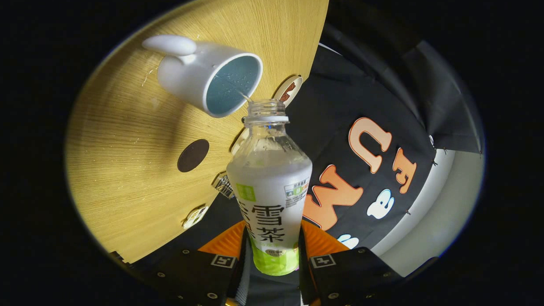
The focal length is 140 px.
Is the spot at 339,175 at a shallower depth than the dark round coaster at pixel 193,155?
no
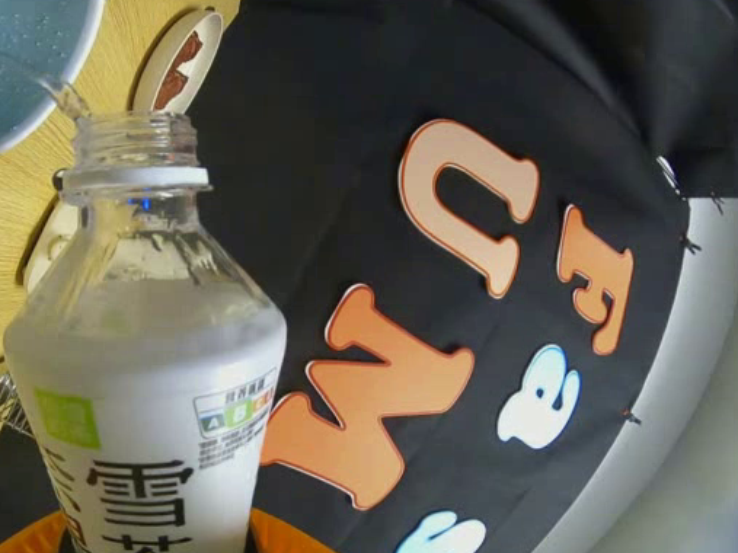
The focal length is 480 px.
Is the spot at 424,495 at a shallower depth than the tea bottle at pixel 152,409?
no
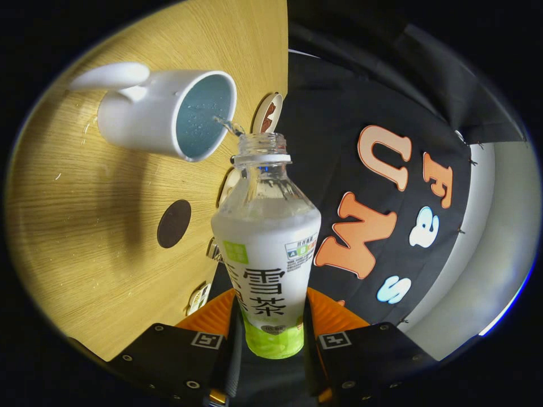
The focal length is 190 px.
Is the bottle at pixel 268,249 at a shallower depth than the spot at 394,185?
yes
